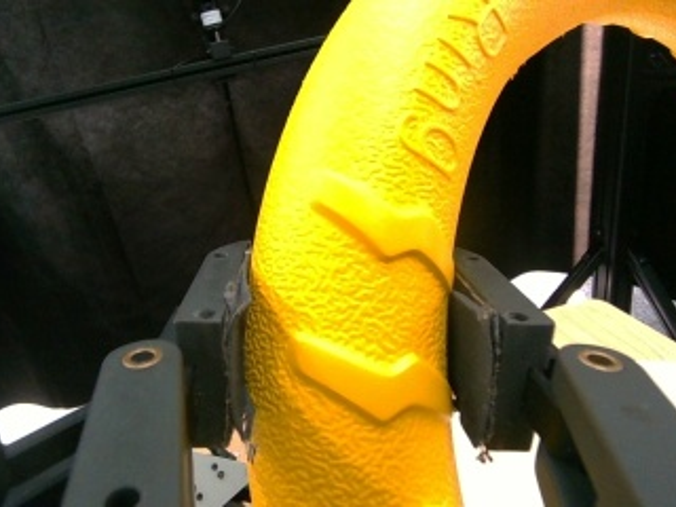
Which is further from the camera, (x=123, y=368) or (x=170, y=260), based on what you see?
(x=170, y=260)

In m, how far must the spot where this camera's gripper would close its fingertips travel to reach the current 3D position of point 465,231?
1.427

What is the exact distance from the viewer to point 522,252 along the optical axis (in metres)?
1.553

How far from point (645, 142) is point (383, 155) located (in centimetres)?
146.7

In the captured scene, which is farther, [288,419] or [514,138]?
[514,138]

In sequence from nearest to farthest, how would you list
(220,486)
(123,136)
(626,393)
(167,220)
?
(626,393) < (220,486) < (123,136) < (167,220)

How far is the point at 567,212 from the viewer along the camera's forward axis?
4.957 feet

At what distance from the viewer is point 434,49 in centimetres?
8.3

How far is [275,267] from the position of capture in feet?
0.273

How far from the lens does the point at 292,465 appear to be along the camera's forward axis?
0.080 metres

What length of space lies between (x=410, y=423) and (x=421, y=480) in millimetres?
11

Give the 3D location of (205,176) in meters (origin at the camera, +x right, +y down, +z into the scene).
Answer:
(-0.348, -0.202, 1.181)

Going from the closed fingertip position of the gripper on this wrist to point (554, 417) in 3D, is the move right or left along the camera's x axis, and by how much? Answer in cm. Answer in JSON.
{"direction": "right", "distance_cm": 3.3}

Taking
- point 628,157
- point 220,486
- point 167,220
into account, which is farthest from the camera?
point 628,157

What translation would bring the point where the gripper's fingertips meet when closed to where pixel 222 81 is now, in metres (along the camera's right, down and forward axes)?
(-0.287, -0.436, 1.005)

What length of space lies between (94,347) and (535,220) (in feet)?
4.556

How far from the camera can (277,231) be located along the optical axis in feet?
0.277

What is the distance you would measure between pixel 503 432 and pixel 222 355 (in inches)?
1.96

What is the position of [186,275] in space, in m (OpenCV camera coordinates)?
(-0.422, 0.062, 1.250)

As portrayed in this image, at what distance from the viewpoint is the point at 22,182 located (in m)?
1.029

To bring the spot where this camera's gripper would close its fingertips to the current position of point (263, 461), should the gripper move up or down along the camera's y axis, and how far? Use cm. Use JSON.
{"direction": "down", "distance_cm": 3.0}

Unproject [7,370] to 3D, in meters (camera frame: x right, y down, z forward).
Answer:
(-0.930, 0.330, 1.211)

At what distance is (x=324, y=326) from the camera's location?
0.079 m

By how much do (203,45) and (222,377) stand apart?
1103 millimetres

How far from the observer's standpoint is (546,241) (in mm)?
1548

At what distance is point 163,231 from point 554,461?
1.224 meters
